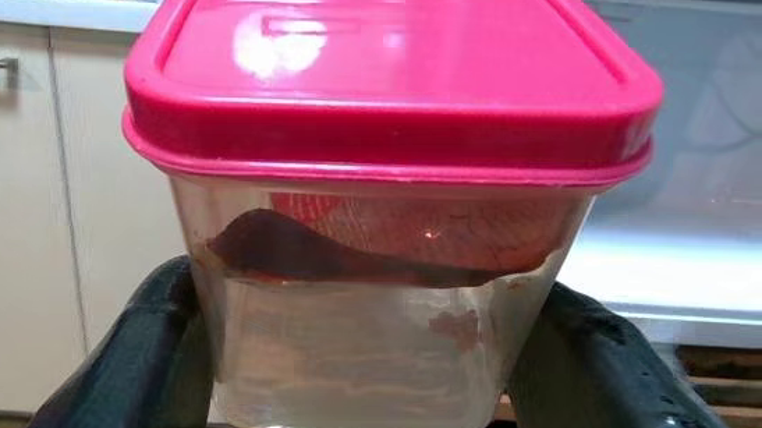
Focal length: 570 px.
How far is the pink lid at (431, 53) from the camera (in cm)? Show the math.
True size ≈ 6.0 cm
Edges: (134, 48), (639, 58)
Apparent size = √((639 − 134)² + (58 − 48)²) = 505 px
Distance = focal length × true size / apparent size = 570 × 6.0 / 505 = 6.8 cm
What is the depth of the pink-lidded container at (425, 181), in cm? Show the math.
True size ≈ 4.8 cm
Edges: (170, 177), (613, 185)
Apparent size = √((613 − 170)² + (185 − 177)²) = 443 px
Distance = focal length × true size / apparent size = 570 × 4.8 / 443 = 6.2 cm
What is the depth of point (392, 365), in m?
0.091
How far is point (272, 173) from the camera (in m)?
0.059
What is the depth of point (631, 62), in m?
0.066
